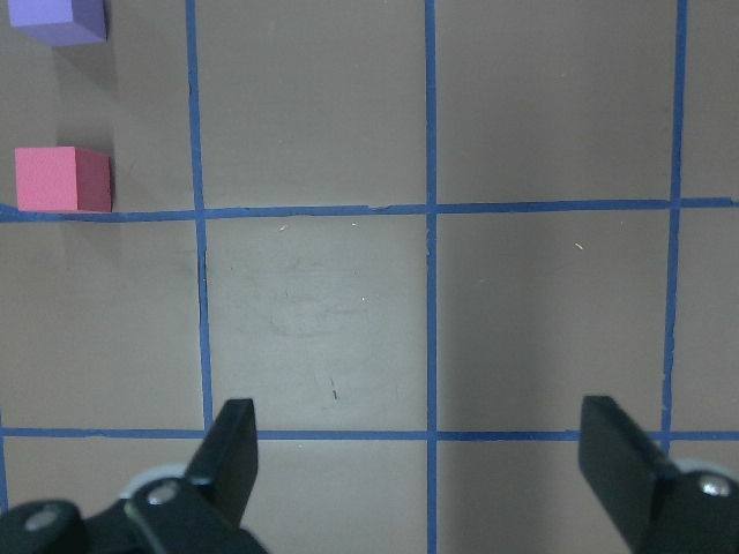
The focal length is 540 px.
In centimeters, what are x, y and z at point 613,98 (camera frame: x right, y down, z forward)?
(23.0, -17.3, 52.8)

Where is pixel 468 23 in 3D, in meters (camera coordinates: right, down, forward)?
(0.087, -0.247, 0.529)

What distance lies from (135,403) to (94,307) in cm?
11.3

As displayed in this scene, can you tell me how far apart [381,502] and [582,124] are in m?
0.44

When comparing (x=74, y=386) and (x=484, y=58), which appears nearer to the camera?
(x=484, y=58)

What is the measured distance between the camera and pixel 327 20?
1.758 feet

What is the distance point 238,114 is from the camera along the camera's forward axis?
550 mm

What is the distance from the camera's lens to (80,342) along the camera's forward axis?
1.911ft

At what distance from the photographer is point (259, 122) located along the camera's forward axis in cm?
54.9

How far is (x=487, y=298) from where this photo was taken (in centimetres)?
55.3

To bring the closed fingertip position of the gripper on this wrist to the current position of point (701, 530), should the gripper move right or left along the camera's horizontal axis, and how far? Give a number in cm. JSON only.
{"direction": "right", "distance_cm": 3.9}

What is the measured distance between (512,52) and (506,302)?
24.8 centimetres

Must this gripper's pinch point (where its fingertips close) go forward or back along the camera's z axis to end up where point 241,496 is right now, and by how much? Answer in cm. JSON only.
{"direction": "back", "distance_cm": 3.0}

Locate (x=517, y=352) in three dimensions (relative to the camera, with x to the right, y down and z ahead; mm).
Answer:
(143, 80, 557)

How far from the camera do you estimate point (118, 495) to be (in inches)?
23.50

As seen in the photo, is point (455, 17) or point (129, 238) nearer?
point (455, 17)

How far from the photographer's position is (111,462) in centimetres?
59.4

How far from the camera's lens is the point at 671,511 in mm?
92

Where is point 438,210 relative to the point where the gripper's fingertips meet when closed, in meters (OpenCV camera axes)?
(0.049, -0.104, 0.389)

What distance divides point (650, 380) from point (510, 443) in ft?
0.51

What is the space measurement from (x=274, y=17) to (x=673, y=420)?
57.6 cm

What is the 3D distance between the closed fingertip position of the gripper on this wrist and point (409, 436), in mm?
434

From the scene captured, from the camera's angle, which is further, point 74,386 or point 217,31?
point 74,386

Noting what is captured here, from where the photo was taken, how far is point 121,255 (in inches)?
22.47

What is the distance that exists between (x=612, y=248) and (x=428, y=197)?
0.19m
